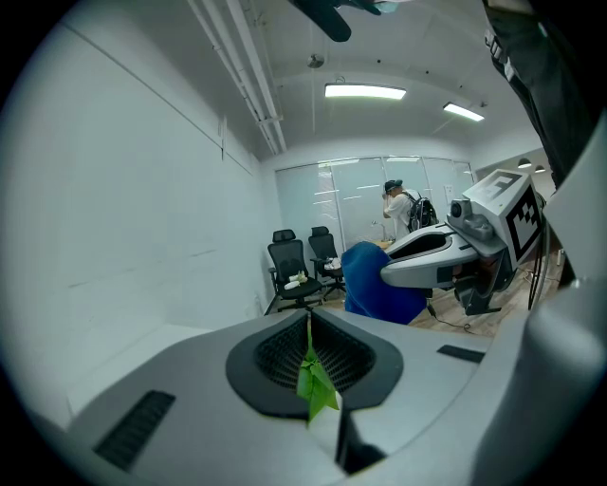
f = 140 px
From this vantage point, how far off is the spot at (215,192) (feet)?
3.7 ft
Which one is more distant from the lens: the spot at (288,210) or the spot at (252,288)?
the spot at (288,210)
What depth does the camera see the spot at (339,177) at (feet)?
7.9 ft
